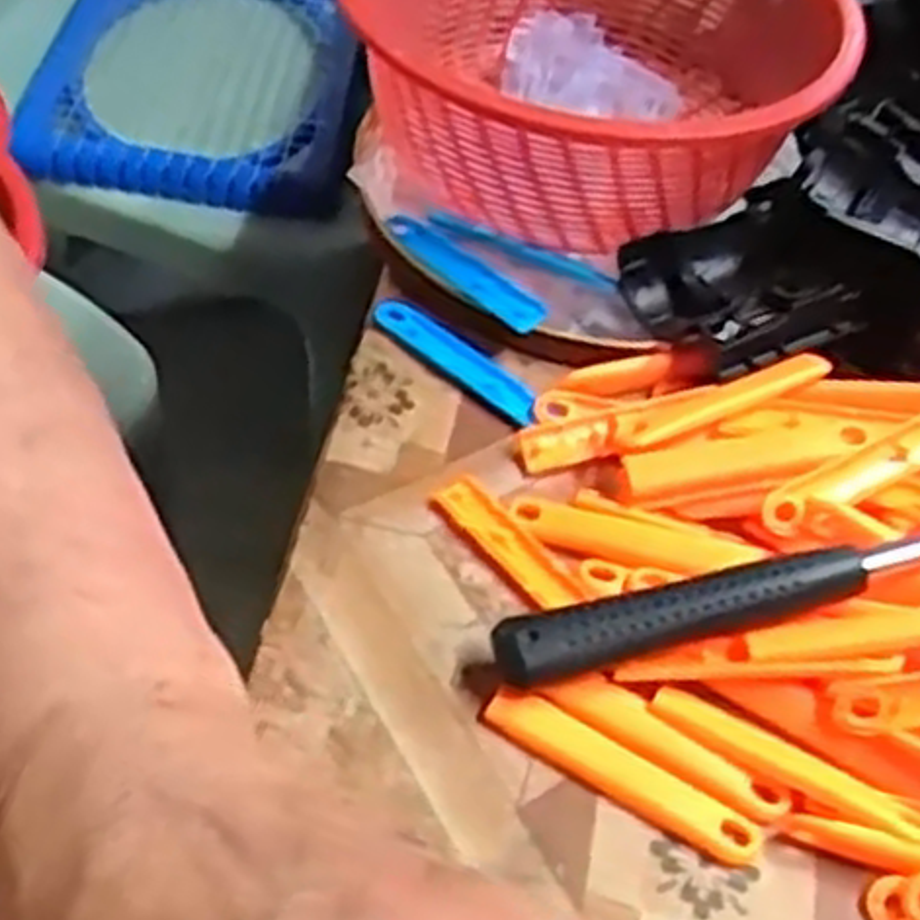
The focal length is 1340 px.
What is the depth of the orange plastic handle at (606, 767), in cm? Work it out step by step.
Edge pixels: (491, 698), (758, 857)
Actual span ≈ 8.2 cm
Span in the image = √((758 − 491)² + (857 − 698)²) = 311 px
Depth = focal length × actual span / span in the image = 1340 × 8.2 / 311 = 35.3 cm
